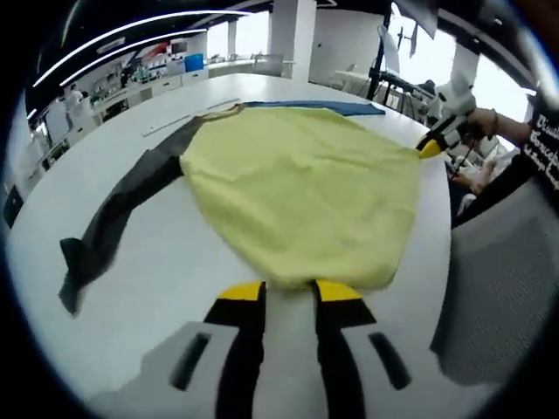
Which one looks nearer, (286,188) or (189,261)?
(189,261)

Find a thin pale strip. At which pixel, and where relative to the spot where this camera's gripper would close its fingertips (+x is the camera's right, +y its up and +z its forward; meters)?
(174, 124), offset (-0.265, 0.244, 0.221)

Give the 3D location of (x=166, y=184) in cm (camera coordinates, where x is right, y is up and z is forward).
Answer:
(-15.6, 2.8, 20.0)

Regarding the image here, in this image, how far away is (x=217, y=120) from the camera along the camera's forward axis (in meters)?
0.34

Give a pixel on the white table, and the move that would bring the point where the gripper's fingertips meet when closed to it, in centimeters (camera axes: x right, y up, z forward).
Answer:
(174,262), offset (-9.5, 0.2, 0.8)

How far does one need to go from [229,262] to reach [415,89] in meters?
0.91

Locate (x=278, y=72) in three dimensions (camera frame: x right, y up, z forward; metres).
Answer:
(-0.135, 2.004, 2.240)

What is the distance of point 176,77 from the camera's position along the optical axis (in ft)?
4.98

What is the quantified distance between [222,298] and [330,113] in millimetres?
397

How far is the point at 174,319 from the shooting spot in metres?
0.10

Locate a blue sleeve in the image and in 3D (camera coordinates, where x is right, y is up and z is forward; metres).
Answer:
[348,108], at (0.172, 0.276, 0.448)

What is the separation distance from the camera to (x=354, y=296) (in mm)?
93

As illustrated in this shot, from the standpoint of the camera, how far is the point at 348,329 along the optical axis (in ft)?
0.21

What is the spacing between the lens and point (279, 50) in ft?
10.14

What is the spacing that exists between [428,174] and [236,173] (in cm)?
32.1

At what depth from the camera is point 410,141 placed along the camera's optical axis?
13.81 inches

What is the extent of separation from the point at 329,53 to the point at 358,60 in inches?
29.95

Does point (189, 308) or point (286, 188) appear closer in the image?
point (189, 308)

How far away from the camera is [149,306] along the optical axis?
100 mm

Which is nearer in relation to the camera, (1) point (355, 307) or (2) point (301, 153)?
(1) point (355, 307)

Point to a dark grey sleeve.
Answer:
(123, 209)
